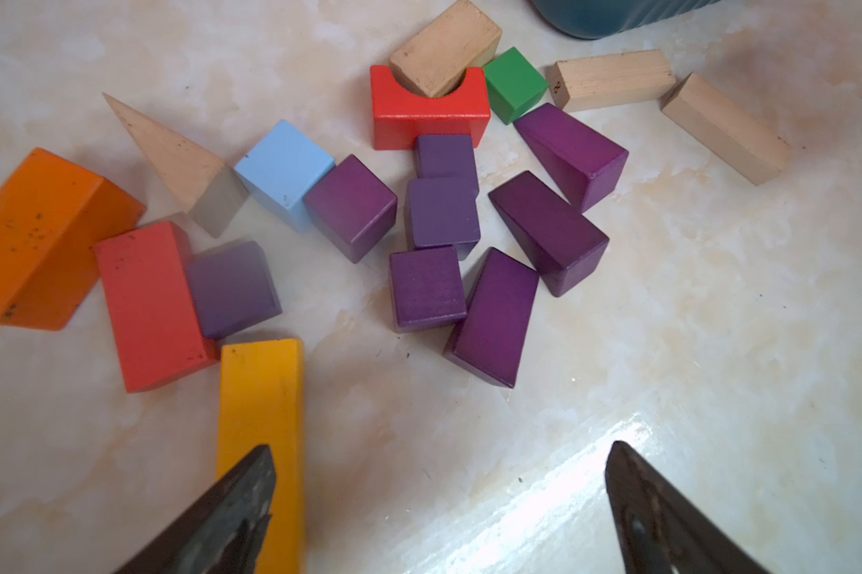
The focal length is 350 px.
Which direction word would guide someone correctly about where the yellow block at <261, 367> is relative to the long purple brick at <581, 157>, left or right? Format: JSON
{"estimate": "left"}

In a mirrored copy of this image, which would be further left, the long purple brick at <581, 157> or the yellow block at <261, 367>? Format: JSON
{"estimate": "the long purple brick"}

